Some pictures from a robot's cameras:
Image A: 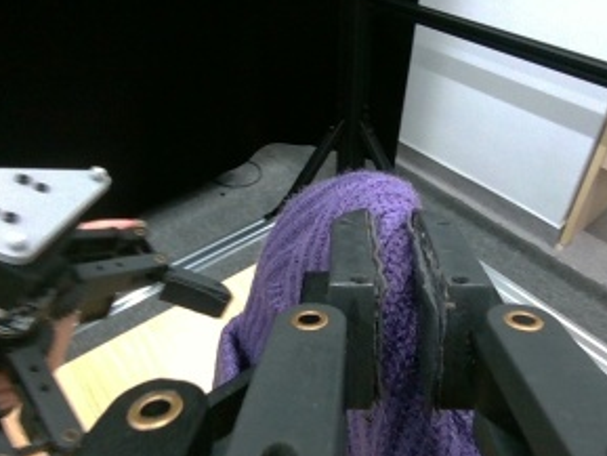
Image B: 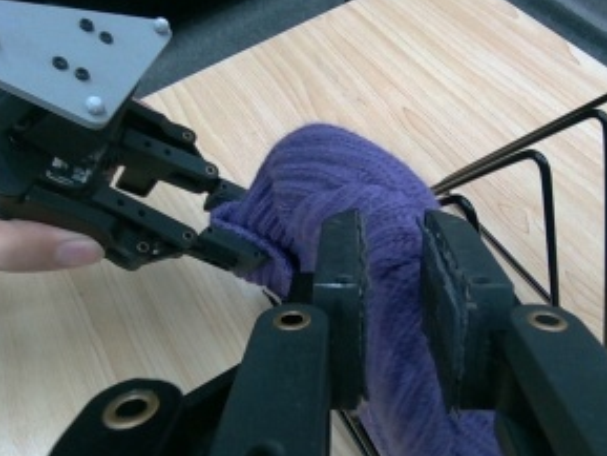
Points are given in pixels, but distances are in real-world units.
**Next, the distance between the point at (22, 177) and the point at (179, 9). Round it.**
The segment joining the point at (22, 177) and the point at (179, 9) has a length of 5 ft.

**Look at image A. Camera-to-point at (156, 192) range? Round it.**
The estimated depth of the point at (156, 192) from the camera is 5 ft.

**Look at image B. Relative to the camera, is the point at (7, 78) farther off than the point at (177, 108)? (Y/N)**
N

